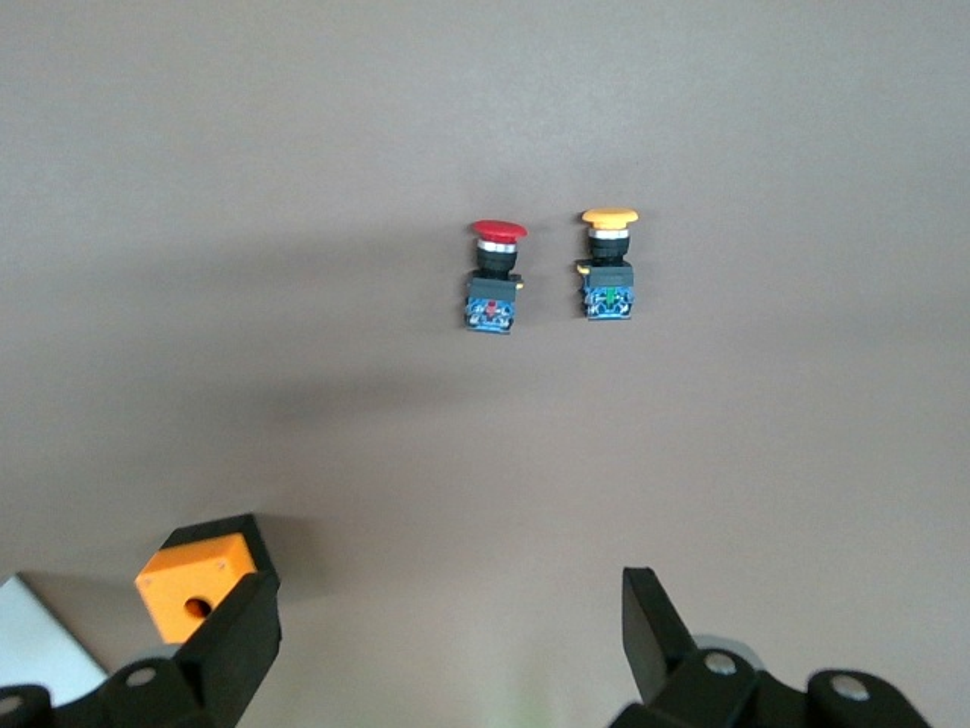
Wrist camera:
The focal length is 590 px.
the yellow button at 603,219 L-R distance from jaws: 9 centimeters to the right
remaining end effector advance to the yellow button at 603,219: 26 centimeters
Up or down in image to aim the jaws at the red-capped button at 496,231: Up
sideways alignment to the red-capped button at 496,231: 2 centimeters to the right
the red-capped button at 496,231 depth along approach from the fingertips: 26 centimeters
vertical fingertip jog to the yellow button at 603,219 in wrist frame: 13 centimeters up
